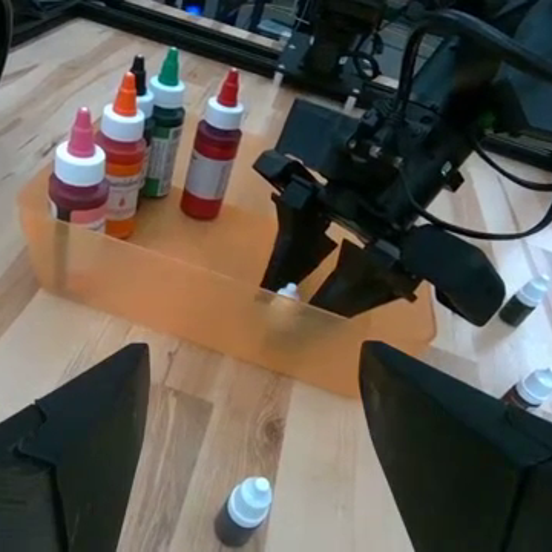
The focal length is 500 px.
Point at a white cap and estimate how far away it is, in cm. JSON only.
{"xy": [249, 503], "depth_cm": 21.1}
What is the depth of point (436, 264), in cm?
26.0
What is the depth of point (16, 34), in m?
0.601
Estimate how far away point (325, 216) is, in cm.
33.3
